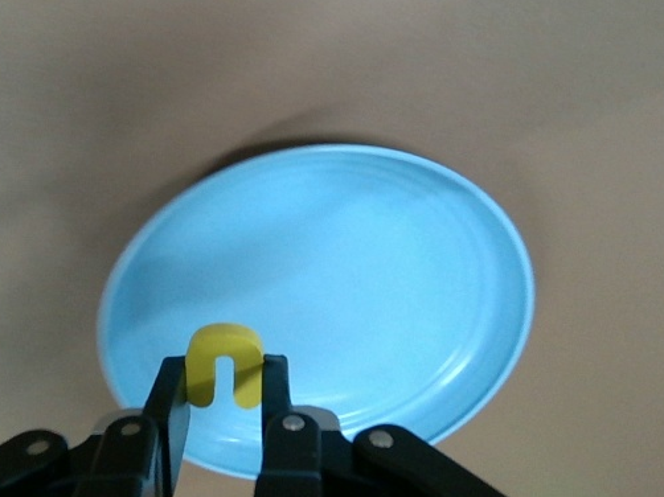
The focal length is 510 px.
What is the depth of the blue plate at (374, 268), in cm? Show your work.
Real size ≈ 18.4 cm
Edge pixels: (120, 258), (530, 315)
Size in pixels = √((530 - 120)² + (315 - 258)²) = 414 px
Distance = focal length × real size / size in pixels = 510 × 18.4 / 414 = 22.7 cm
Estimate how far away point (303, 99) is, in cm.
20.7
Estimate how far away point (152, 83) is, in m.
0.201
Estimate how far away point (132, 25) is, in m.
0.190
